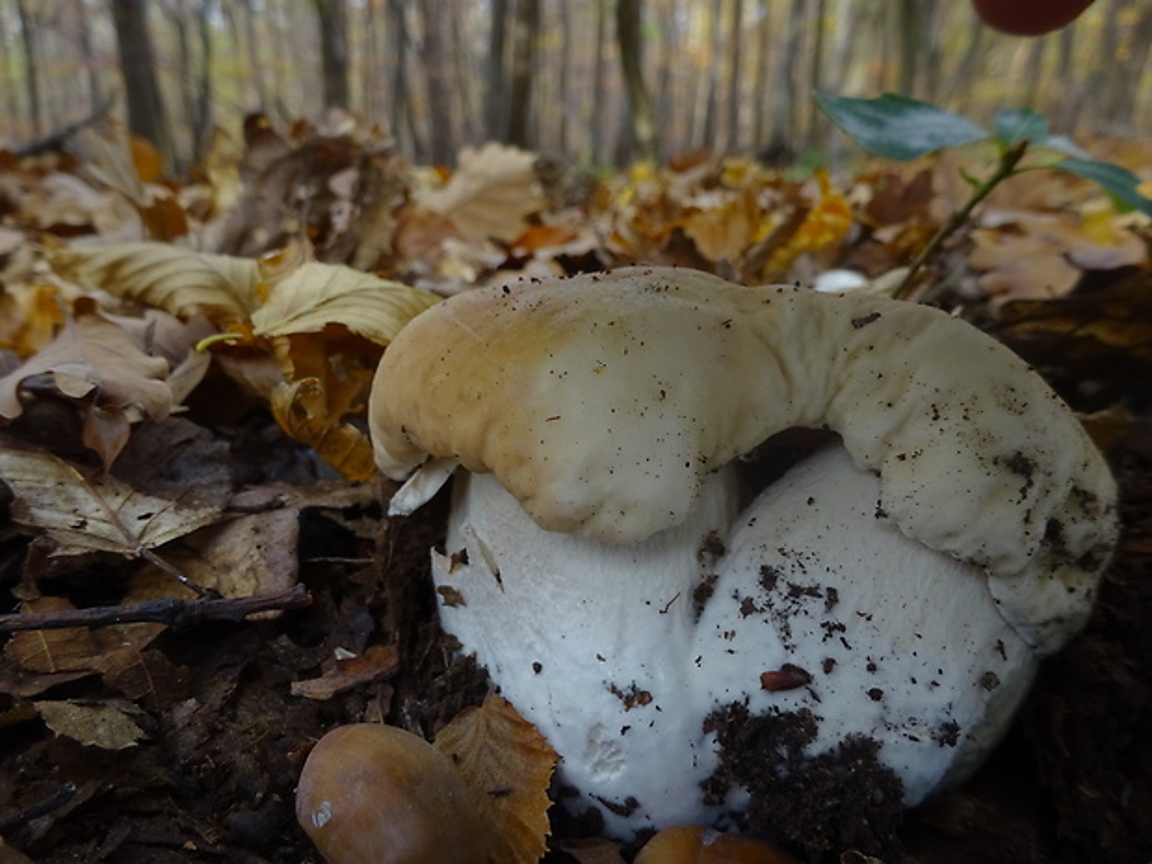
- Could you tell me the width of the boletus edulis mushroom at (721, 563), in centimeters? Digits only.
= 12.5
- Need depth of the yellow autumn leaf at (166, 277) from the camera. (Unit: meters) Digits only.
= 0.277
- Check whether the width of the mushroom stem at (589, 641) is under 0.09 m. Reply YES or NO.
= YES
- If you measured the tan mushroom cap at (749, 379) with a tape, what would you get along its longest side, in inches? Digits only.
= 4.8
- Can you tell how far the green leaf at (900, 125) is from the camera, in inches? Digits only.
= 9.4
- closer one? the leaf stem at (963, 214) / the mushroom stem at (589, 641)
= mushroom stem
